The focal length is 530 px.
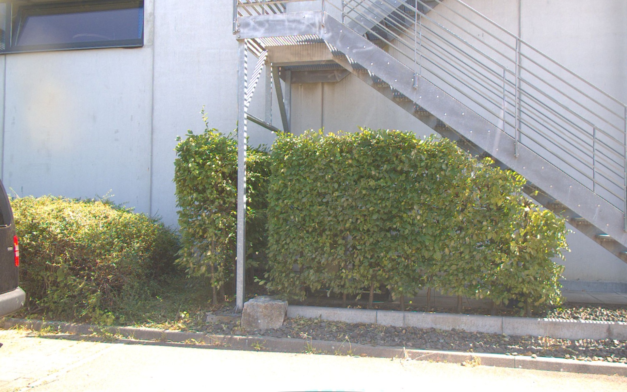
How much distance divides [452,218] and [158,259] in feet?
13.6

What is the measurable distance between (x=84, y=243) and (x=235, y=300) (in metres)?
1.85

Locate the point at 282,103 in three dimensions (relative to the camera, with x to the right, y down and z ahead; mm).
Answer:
(-544, -1269, 7874)

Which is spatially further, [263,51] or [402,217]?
[263,51]

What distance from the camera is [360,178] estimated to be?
567 centimetres

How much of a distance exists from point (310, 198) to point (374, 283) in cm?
113

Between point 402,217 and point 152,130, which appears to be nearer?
point 402,217

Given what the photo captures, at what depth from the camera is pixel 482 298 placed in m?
5.52

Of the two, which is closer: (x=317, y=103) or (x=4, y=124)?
(x=317, y=103)

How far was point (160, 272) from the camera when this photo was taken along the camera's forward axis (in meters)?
7.05

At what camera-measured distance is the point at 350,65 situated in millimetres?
6802

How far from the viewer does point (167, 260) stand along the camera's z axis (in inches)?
283

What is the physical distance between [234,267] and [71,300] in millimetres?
2157

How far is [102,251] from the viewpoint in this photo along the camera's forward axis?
609 centimetres

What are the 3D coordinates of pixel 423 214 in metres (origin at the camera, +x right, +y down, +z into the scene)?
(1.10, 0.22, 5.51)

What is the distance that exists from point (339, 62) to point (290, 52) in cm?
68

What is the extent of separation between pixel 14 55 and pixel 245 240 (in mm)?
6310

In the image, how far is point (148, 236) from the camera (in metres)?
6.77

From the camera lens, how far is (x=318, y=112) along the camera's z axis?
8116 millimetres

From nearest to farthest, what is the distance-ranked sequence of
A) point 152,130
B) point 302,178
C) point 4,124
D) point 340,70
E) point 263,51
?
point 302,178 → point 263,51 → point 340,70 → point 152,130 → point 4,124

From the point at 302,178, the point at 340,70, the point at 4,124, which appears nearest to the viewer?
the point at 302,178

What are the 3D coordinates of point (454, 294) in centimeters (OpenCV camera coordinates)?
(142, 102, 552)

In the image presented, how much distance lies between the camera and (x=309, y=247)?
575cm
